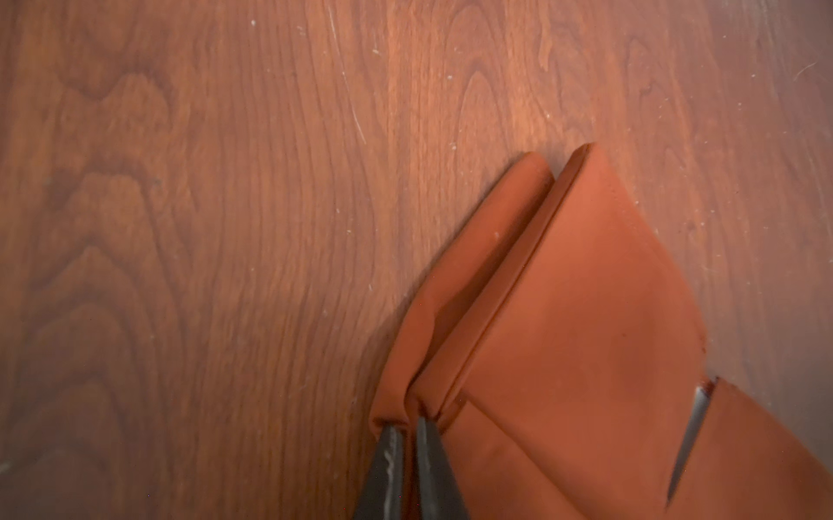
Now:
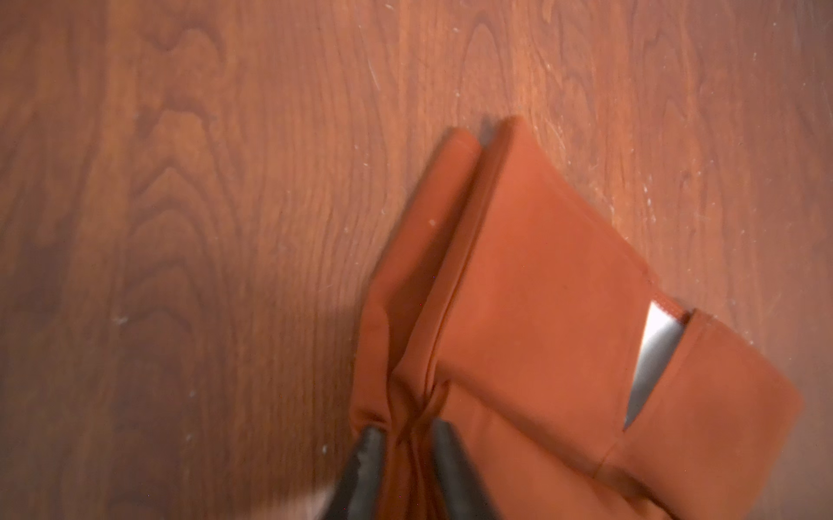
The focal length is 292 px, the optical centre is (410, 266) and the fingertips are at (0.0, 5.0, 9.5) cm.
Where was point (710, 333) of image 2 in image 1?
[735, 405]
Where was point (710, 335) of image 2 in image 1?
[737, 407]
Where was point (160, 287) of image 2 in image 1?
[65, 411]
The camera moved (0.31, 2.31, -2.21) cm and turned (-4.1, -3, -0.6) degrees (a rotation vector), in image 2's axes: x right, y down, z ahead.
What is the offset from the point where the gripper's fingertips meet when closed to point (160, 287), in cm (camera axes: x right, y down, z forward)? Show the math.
Same point in image 1: (65, 411)
Lens distortion: small
Without the rotation = (65, 411) rotated by (4.1, 3, 0.6) degrees = (108, 375)
Disparity in y = 375 − 287 = 88 px
Pixels from centre = 375 − 266 = 109 px
Depth = (focal length × move down − pixels from centre × move ahead) / disparity = (292 × 2.31 − 109 × (-2.21)) / 88 = (674.52 − (-240.89)) / 88 = 915.41 / 88 = 10.4 cm
Right of the camera = (x − centre x) × depth / focal length = (160 − 410) × 10.4 / 292 = -8.9 cm
Down from the camera = (y − centre y) × depth / focal length = (287 − 266) × 10.4 / 292 = 0.7 cm
Offset = (right, down, depth) − fingertips = (-8.9, 0.7, 10.4) − (0.0, 5.0, 9.5) = (-8.9, -4.3, 0.9) cm
Between the fingers? no
